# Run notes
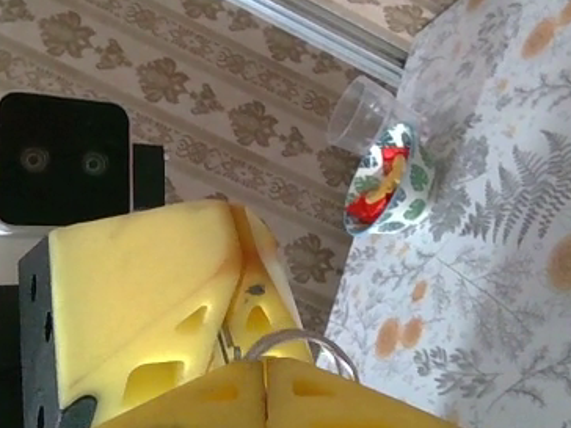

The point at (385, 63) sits 88.8 centimeters from the camera.
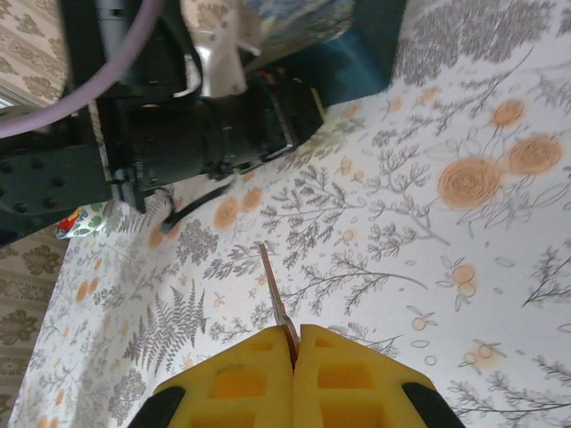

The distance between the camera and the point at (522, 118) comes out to 23.4 centimeters.
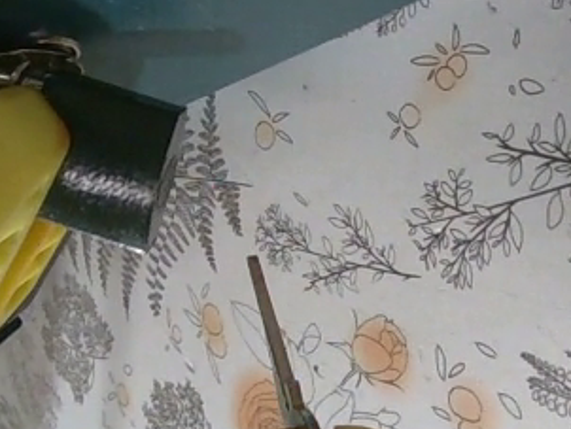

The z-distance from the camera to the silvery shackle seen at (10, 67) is 14.6 centimeters.
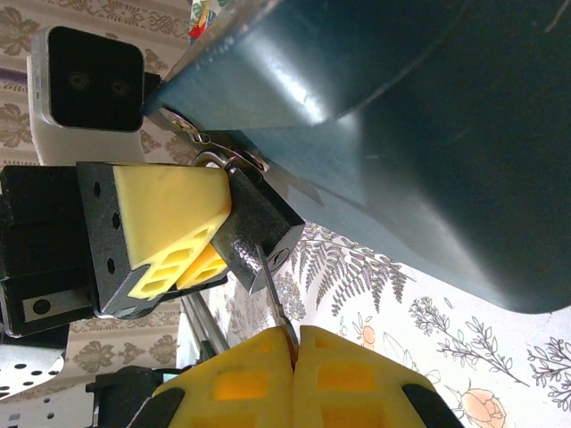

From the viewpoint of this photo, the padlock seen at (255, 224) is 10.8 centimeters away.
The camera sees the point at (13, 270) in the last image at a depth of 13.1 centimeters.
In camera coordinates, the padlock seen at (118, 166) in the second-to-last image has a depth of 14.8 centimeters.
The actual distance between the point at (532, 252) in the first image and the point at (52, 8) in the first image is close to 64.3 centimeters.
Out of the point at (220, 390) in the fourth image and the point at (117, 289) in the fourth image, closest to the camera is the point at (220, 390) in the fourth image.
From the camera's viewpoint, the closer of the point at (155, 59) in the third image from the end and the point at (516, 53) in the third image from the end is the point at (155, 59) in the third image from the end.
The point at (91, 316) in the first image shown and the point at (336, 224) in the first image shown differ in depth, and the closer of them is the point at (91, 316) in the first image shown.
